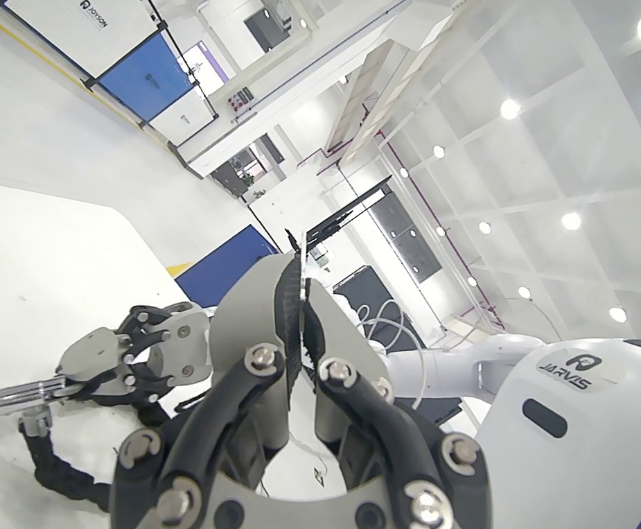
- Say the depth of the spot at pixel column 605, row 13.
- 255.2 centimeters
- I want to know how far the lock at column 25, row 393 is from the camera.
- 20.9 centimeters
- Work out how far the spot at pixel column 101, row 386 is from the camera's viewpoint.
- 24.2 centimeters
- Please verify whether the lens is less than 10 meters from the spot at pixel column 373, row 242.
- Yep
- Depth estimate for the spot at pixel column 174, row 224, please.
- 339.3 centimeters
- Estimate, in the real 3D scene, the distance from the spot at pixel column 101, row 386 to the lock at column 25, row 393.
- 4.9 centimeters
